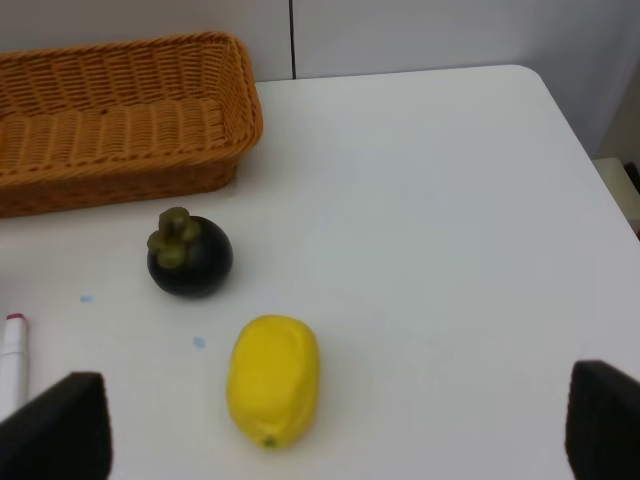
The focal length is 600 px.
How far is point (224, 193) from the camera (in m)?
0.555
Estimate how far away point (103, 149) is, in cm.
57.8
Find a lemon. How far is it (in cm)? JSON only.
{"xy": [274, 372], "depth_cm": 36.4}
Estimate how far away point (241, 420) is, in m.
0.366
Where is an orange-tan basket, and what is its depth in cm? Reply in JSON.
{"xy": [143, 119], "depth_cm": 61.1}
